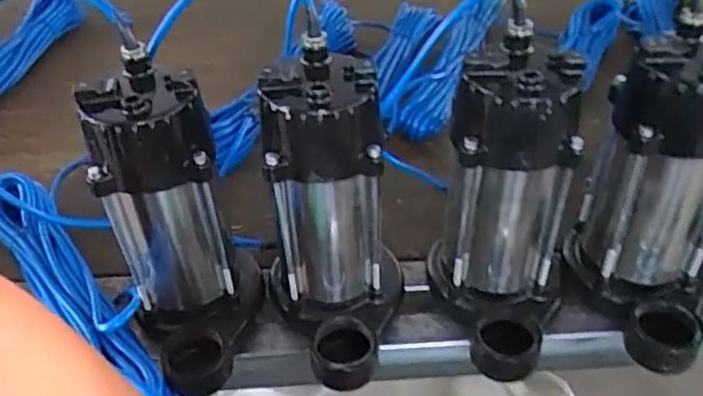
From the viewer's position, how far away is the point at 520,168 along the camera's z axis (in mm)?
472

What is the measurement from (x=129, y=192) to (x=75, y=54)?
665 mm

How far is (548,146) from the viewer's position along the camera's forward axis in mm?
460

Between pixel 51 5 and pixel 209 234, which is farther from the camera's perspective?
pixel 51 5

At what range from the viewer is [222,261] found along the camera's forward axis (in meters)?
0.547

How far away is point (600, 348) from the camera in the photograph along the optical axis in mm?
584

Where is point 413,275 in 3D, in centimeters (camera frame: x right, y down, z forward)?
(6.1, 7.6, 62.9)

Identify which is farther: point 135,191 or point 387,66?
point 387,66

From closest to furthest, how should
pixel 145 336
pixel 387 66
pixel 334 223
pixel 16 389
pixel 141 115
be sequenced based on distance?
1. pixel 16 389
2. pixel 141 115
3. pixel 334 223
4. pixel 145 336
5. pixel 387 66

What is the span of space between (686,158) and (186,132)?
373 mm

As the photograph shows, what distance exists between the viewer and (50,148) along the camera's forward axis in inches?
32.40

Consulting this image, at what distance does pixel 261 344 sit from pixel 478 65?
11.85 inches

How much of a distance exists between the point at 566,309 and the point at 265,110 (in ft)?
1.089

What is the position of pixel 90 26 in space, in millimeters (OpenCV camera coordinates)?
(-445, -291, 1074)

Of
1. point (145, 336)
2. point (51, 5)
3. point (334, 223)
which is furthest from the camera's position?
point (51, 5)

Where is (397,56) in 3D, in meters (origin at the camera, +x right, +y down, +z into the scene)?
(0.063, -0.199, 0.899)

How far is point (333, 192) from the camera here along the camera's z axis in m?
0.477

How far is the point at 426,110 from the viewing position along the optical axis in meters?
0.774

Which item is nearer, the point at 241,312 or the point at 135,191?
the point at 135,191

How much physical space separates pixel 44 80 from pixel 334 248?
66.5 centimetres

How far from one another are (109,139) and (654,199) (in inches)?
16.70

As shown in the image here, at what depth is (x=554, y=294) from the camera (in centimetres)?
56.4

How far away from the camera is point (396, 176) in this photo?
701 millimetres
